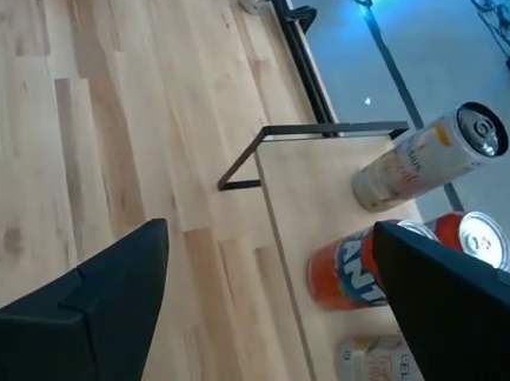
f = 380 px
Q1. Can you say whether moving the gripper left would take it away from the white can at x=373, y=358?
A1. yes

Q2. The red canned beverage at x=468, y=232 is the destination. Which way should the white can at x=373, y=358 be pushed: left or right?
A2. right

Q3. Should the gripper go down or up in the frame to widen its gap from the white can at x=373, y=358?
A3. up

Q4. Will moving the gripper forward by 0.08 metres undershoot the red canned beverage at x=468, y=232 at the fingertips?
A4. yes

